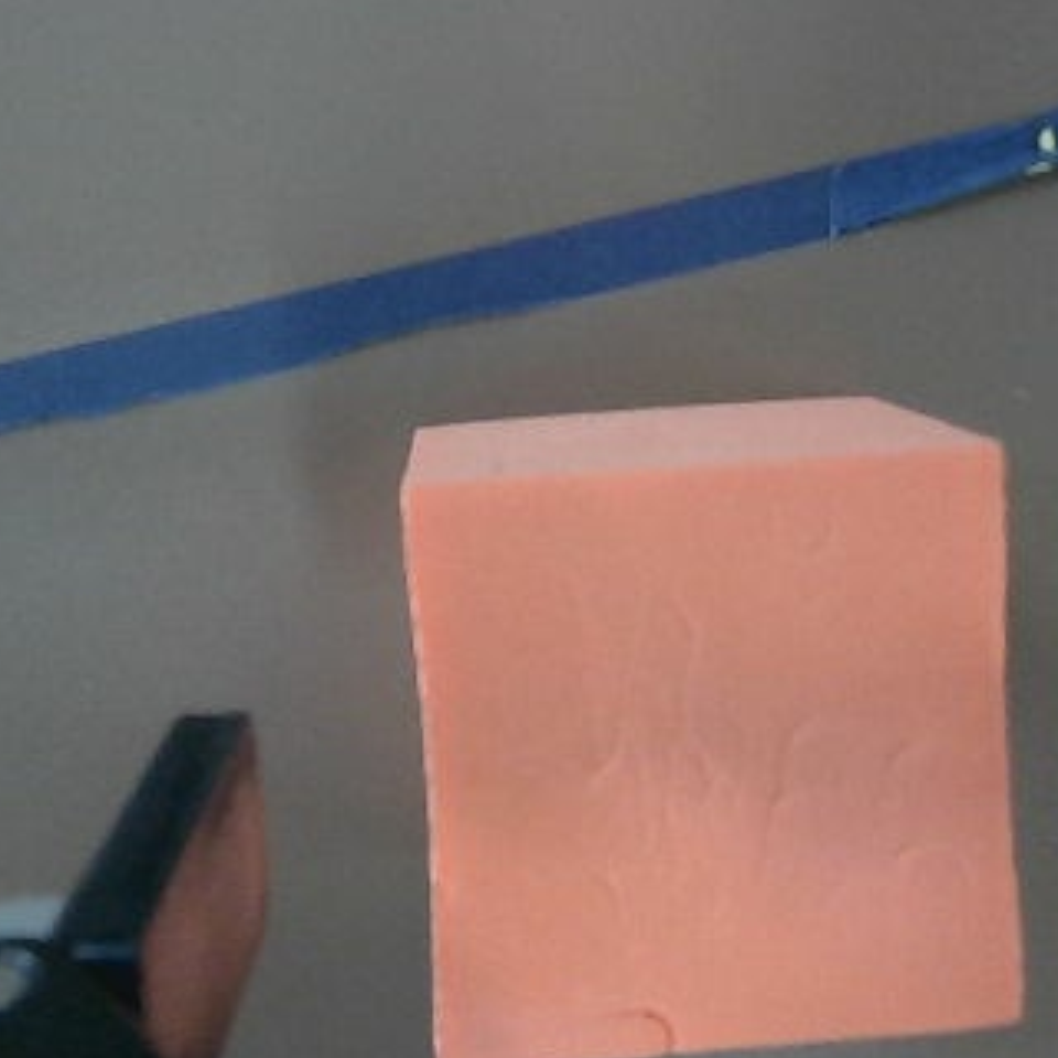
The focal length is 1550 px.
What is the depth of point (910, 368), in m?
0.216
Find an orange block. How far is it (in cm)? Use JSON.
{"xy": [709, 629], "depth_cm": 15.7}
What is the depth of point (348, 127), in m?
0.209
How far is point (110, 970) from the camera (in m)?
0.108
